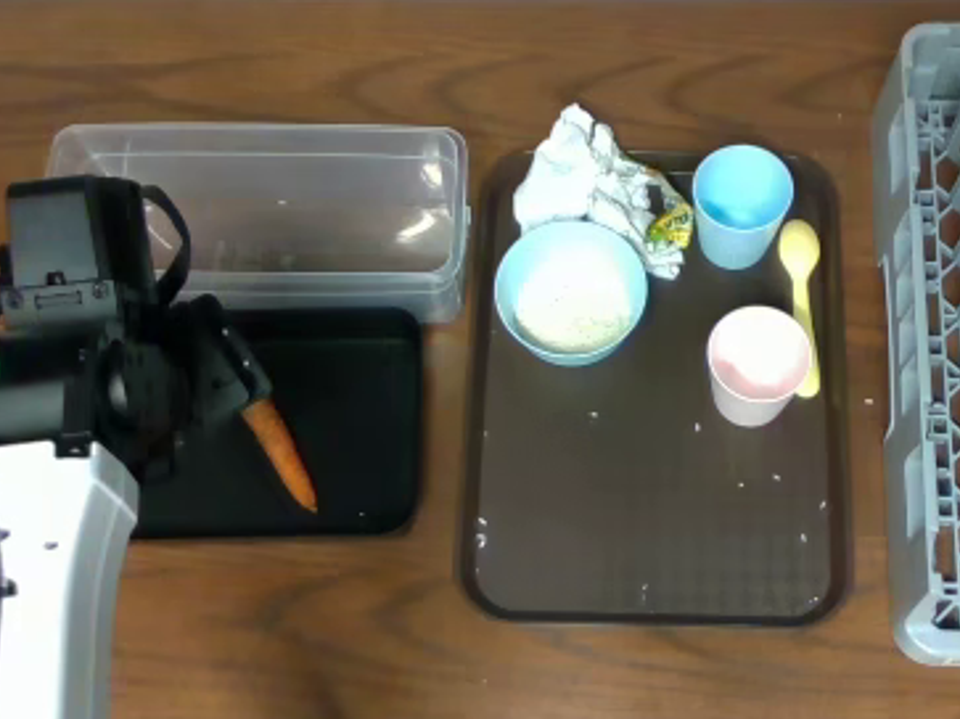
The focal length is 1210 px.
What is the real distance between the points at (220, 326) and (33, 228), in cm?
16.5
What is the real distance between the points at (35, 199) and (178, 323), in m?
0.138
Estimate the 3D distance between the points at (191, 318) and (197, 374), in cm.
3.1
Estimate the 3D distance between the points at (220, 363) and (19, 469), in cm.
21.3
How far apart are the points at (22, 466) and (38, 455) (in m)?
0.007
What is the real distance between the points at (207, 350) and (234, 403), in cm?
3.2
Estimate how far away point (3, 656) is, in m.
0.428
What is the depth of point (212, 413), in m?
0.667
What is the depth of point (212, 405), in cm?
66.7
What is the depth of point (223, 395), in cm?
66.8
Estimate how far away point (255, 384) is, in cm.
69.1
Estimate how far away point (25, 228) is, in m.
0.534
